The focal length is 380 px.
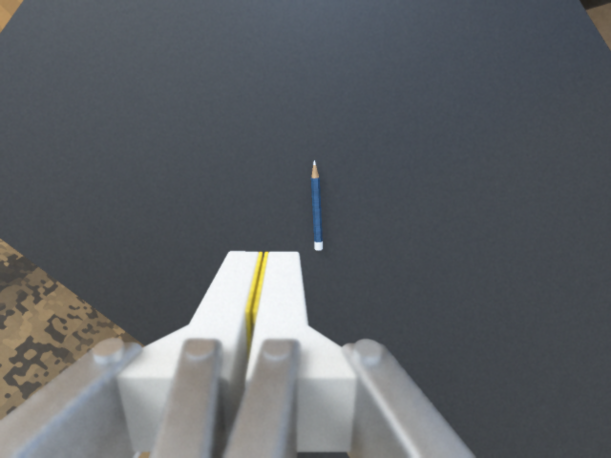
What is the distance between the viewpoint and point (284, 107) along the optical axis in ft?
1.188

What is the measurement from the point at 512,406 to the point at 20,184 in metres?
0.628

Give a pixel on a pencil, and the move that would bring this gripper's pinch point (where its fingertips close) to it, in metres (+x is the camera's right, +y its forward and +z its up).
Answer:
(316, 209), offset (0.023, 0.281, 0.034)

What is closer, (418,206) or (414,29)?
(414,29)

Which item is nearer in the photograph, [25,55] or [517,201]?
[25,55]

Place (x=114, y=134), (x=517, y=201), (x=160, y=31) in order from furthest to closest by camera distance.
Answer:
(x=517, y=201) → (x=114, y=134) → (x=160, y=31)

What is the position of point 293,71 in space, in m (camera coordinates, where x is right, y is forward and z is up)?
(-0.011, 0.352, 0.147)

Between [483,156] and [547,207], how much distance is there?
0.309 feet

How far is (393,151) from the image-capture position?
378 millimetres

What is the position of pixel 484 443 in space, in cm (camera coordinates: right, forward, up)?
(24.1, 50.9, -28.8)

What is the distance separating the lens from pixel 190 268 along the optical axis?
16.36 inches

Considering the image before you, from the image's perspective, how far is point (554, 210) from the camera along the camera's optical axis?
15.84 inches

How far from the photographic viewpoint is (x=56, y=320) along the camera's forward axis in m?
0.674

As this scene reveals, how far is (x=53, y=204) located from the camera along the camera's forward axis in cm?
38.9

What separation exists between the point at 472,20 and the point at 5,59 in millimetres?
424

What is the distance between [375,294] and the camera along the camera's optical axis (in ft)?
1.414

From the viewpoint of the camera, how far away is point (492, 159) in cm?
38.3

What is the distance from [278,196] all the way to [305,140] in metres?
0.062
